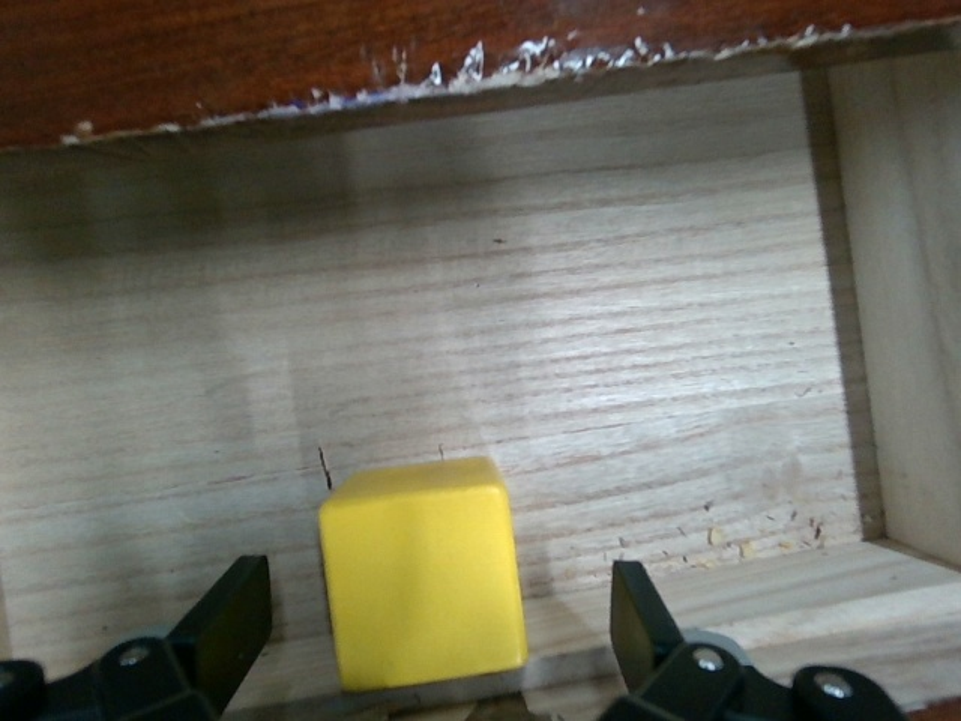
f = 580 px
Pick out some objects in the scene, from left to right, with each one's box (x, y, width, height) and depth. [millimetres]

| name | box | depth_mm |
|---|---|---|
| wooden drawer | [0, 53, 961, 666] | 204 |
| yellow cube | [318, 458, 209, 233] | 149 |

